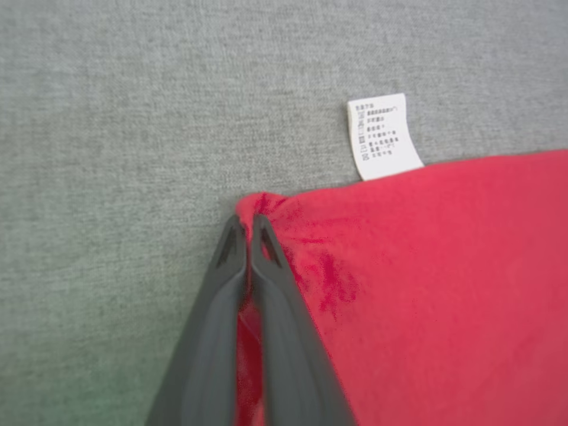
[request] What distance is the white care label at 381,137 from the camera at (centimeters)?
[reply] I'd say 11.3 cm.
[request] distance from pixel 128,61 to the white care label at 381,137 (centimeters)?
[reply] Looks like 9.4 cm.
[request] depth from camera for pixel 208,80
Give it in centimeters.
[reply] 9.6 cm.
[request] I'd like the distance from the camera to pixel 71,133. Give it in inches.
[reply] Around 3.2 in.
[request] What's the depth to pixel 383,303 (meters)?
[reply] Its depth is about 0.106 m.
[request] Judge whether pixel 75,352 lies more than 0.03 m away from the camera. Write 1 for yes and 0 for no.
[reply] 1
